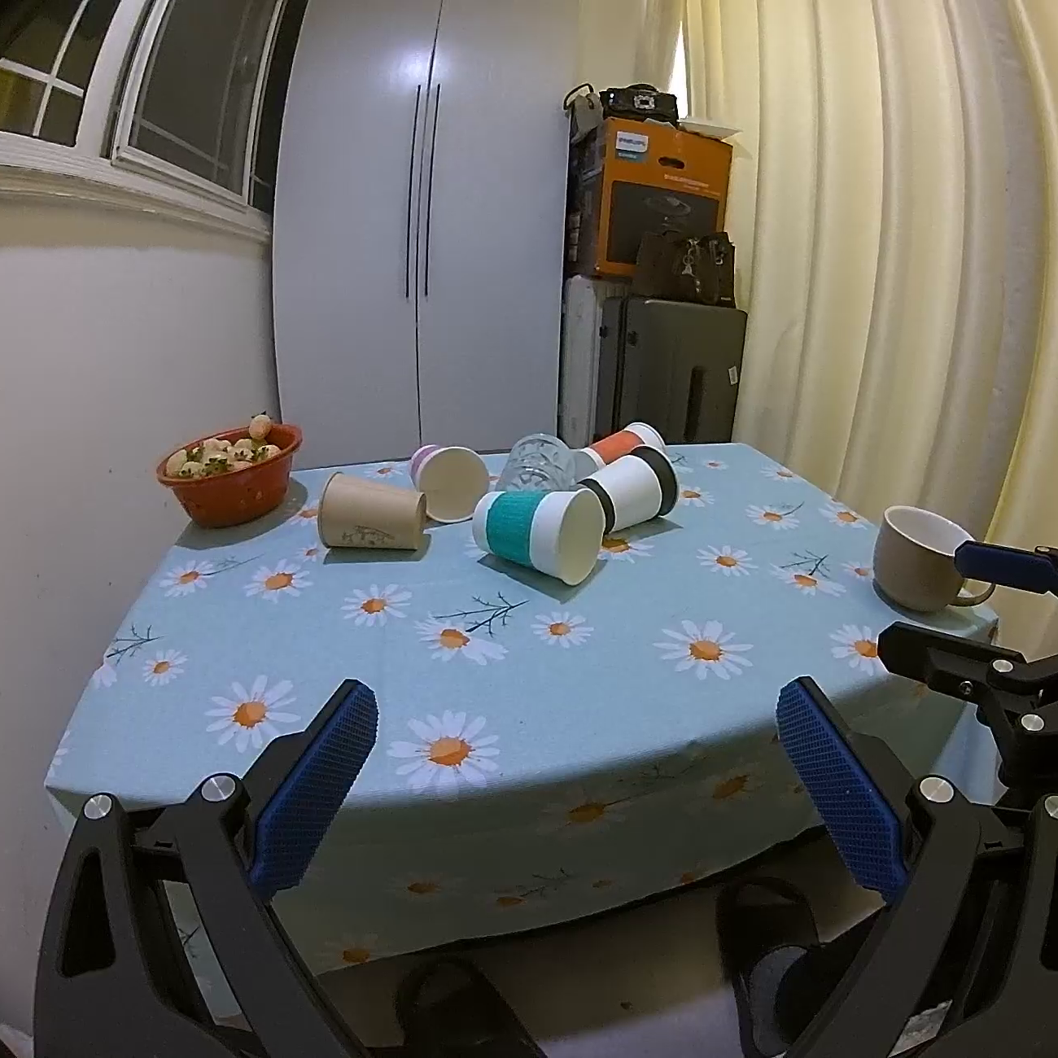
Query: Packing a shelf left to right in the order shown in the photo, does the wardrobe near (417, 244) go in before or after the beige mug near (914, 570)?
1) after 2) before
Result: 2)
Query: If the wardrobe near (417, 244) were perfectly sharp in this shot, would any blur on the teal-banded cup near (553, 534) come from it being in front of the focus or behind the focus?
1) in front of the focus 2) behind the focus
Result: 1)
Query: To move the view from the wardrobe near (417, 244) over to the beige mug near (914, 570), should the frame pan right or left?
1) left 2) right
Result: 2)
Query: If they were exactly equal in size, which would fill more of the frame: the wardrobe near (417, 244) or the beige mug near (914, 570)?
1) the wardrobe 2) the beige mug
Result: 2)
